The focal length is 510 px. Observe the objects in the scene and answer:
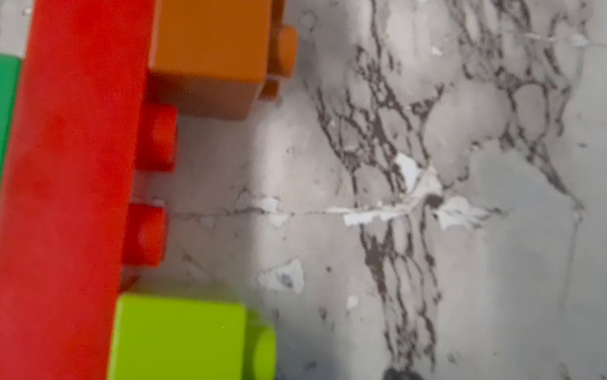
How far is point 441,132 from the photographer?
0.400 ft

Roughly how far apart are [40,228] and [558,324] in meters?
0.108

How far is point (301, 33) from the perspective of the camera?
0.116 metres

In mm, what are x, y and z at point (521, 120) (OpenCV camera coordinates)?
(50, -16, 126)

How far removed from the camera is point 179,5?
0.082 m

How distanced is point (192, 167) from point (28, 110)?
0.124 ft

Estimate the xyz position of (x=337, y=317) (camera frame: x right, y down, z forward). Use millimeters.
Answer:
(6, 24, 113)

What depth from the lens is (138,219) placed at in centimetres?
8.5

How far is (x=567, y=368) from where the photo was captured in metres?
0.123

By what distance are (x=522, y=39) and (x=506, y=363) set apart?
69mm

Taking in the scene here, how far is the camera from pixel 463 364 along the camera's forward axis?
11.9 cm

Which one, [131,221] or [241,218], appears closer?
[131,221]

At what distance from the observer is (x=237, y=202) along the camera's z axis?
110 mm

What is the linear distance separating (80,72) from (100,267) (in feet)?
0.098

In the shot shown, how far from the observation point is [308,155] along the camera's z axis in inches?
4.51

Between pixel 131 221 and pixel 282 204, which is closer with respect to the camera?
pixel 131 221

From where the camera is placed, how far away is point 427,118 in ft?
0.398

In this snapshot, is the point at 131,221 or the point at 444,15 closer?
the point at 131,221

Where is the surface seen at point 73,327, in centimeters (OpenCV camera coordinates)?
(-3.6, 2.0, 7.9)

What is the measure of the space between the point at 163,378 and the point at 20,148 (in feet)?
0.132
